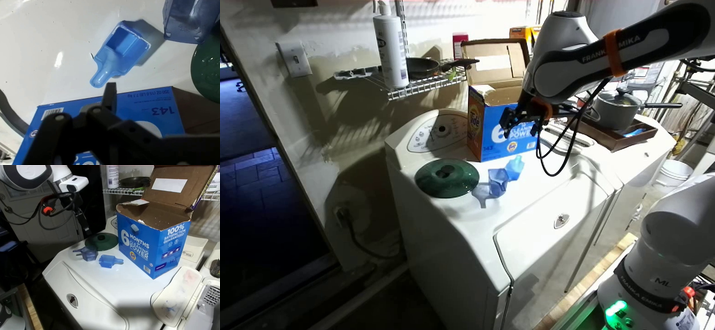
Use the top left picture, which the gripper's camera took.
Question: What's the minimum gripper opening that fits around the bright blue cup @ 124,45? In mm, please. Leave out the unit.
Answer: 63

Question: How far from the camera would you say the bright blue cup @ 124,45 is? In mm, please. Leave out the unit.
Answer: 369

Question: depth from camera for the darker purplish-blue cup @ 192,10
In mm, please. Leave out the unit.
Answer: 267

